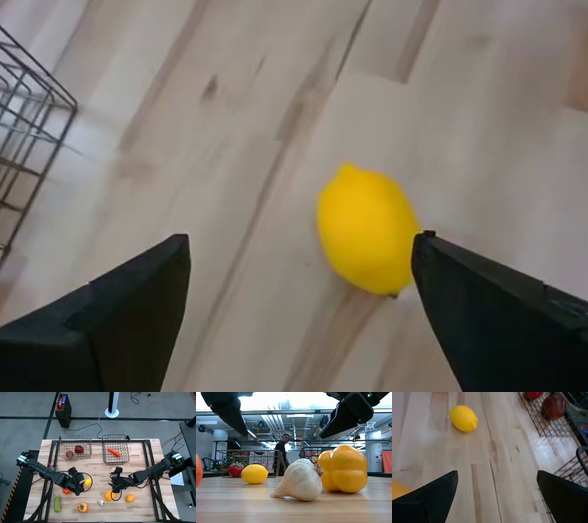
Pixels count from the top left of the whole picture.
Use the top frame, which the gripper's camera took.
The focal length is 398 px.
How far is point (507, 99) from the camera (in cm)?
23.8
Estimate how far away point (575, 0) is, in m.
0.25
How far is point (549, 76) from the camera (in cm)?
23.6
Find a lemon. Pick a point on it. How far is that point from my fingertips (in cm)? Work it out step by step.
Where the fingertips would meet: at (303, 251), depth ≈ 11.0 cm
Lemon: at (366, 229), depth ≈ 18.9 cm
Forward = object depth − fingertip depth = 18.9 − 11.0 = 7.9 cm
Right of the fingertips ≈ 3.8 cm
Down from the fingertips ≈ 0.4 cm
Straight-line distance = √(forward² + right² + down²) = √(7.9² + 3.8² + 0.4²) = 8.8 cm
